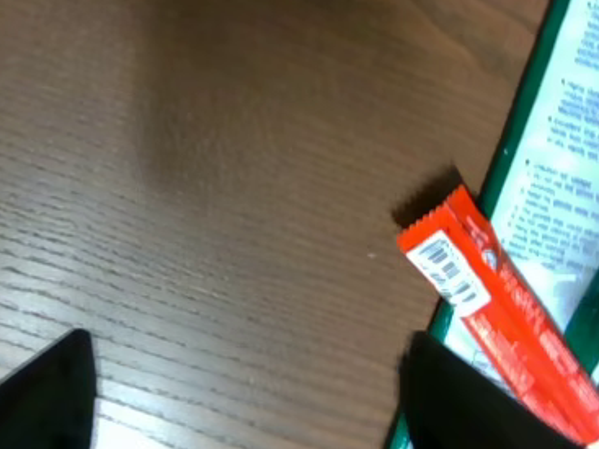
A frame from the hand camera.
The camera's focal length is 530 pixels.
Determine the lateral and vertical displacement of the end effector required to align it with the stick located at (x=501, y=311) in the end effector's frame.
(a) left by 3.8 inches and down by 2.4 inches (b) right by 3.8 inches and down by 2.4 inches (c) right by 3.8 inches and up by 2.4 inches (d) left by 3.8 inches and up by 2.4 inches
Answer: b
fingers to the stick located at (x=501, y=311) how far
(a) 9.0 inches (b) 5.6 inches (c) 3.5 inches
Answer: b
